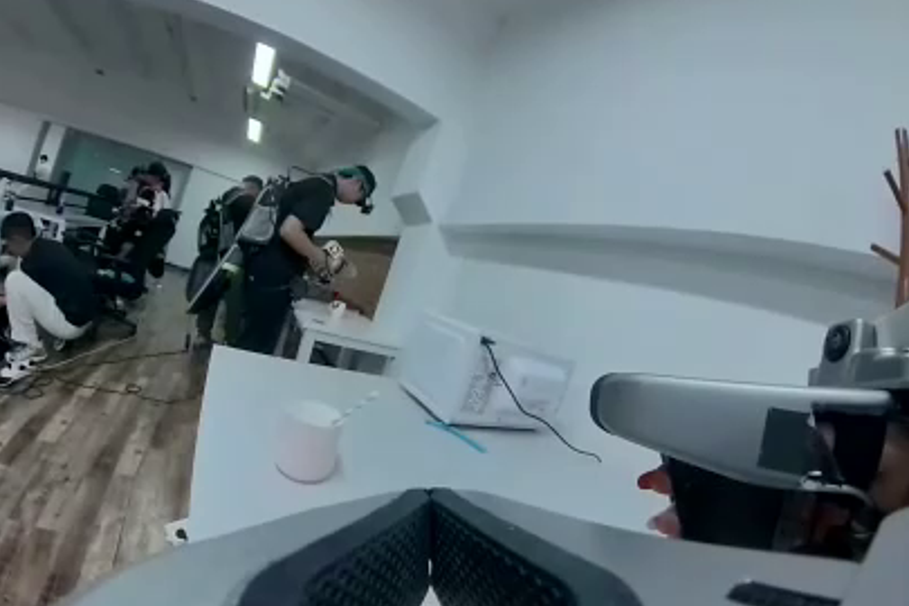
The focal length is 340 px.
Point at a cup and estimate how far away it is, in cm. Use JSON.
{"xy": [306, 441], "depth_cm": 41.5}
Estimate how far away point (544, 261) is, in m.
1.437
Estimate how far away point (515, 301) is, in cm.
153.2
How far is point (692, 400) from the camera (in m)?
0.095
